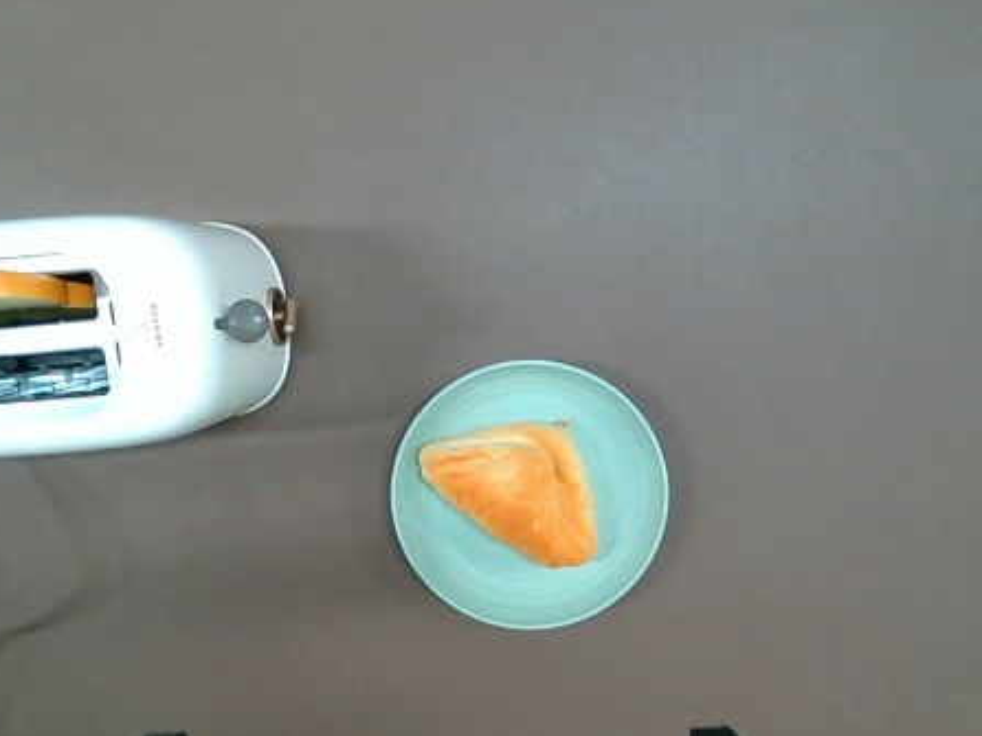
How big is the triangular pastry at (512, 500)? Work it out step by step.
True span ≈ 9.3 cm
Edges: (460, 511), (590, 485)
Span in pixels = √((590 − 460)² + (511 − 485)²) = 133 px
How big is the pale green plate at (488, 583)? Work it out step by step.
True span ≈ 20.0 cm
Edges: (392, 495), (668, 495)
Span in pixels = 668 − 392 = 276 px
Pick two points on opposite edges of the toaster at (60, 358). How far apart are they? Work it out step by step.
True span ≈ 12.8 cm
Edges: (48, 217), (68, 451)
Span in pixels = √((68 − 48)² + (451 − 217)²) = 235 px
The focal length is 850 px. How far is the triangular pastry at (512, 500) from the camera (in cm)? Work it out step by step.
Distance = focal length × true span ÷ span in pixels = 850 × 9.3 ÷ 133 = 59.4 cm
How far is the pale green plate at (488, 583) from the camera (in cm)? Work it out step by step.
Distance = focal length × true span ÷ span in pixels = 850 × 20.0 ÷ 276 = 61.6 cm
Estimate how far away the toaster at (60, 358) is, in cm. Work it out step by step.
Distance = focal length × true span ÷ span in pixels = 850 × 12.8 ÷ 235 = 46.3 cm
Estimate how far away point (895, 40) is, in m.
0.572
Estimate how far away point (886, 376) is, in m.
0.610
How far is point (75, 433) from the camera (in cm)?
46.7
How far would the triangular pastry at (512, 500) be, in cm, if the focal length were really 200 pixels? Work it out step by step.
Distance = focal length × true span ÷ span in pixels = 200 × 9.3 ÷ 133 = 14.0 cm
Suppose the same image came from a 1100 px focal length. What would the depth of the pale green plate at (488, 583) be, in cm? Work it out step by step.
Distance = focal length × true span ÷ span in pixels = 1100 × 20.0 ÷ 276 = 79.7 cm
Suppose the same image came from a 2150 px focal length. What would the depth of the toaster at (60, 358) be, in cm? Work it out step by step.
Distance = focal length × true span ÷ span in pixels = 2150 × 12.8 ÷ 235 = 117.1 cm
